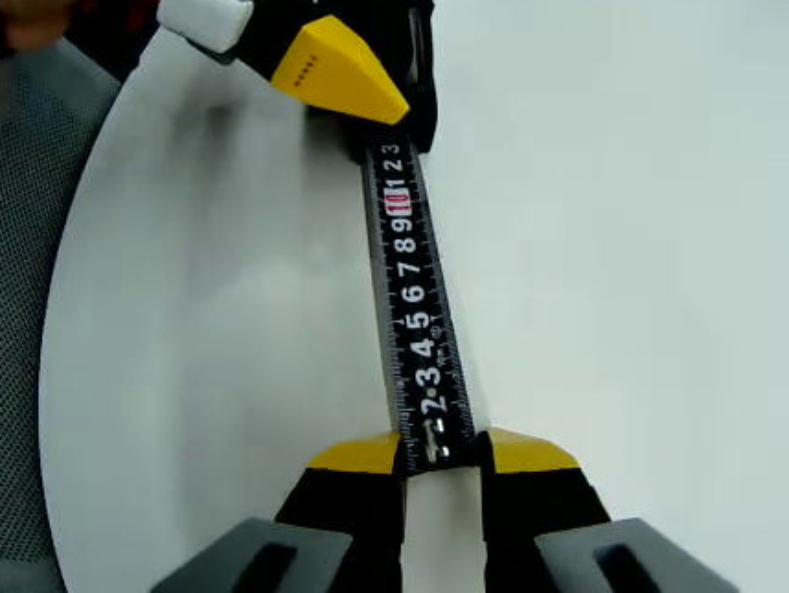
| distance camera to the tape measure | 5 inches. |
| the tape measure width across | 1 inch. |
